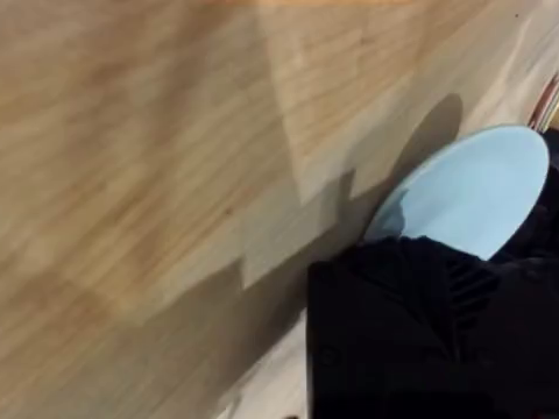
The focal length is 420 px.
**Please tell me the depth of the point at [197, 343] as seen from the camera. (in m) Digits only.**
0.116

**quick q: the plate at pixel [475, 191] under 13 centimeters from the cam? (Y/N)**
N

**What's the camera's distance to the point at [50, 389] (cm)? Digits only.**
8.0

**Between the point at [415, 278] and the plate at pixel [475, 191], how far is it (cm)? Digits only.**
6.7

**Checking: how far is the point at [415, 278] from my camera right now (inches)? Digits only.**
6.2

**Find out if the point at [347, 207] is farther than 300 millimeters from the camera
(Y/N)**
N

